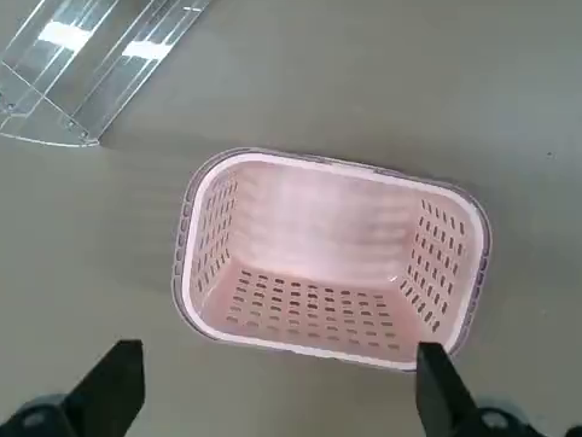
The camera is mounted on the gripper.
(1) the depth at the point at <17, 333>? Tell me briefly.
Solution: In camera coordinates, the point at <17, 333> has a depth of 0.666 metres.
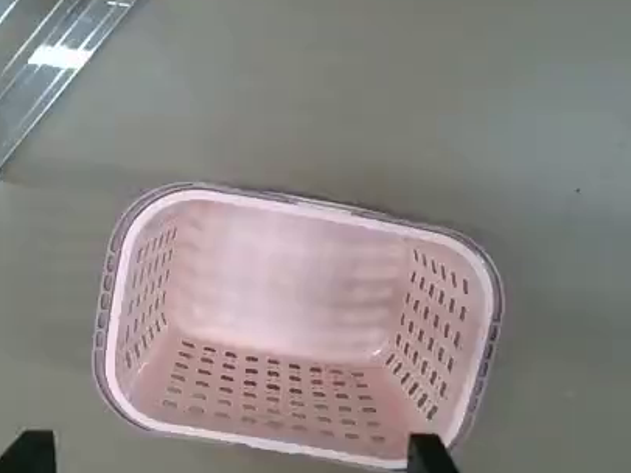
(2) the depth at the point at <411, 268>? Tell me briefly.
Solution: In camera coordinates, the point at <411, 268> has a depth of 0.608 metres.
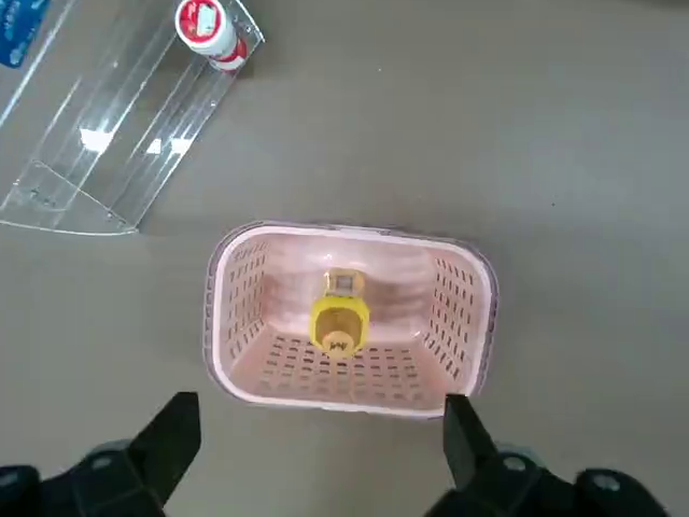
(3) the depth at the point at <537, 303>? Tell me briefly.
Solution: In camera coordinates, the point at <537, 303> has a depth of 0.611 metres.
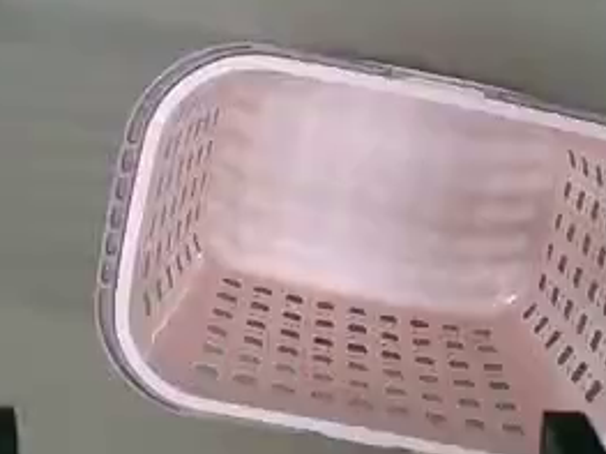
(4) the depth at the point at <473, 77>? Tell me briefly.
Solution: In camera coordinates, the point at <473, 77> has a depth of 0.603 metres.
